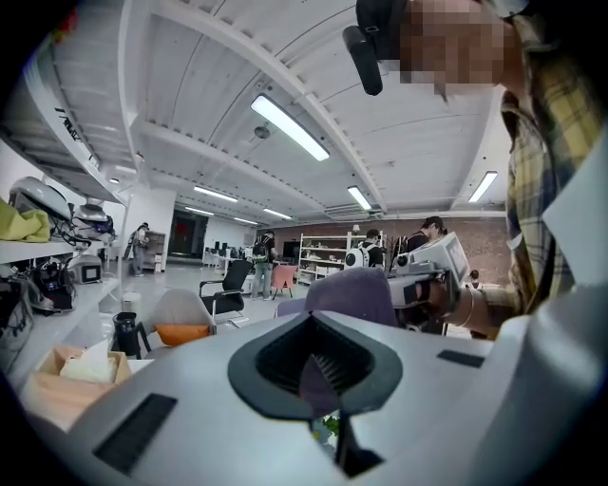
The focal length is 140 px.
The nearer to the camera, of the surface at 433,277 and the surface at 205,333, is the surface at 433,277.
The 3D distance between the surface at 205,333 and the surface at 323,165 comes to 9.7 feet.
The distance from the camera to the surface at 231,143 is 6.8 feet.
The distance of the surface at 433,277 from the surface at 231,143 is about 9.9 feet.
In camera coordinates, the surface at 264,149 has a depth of 7.4 feet.
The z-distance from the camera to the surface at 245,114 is 4.9 feet.
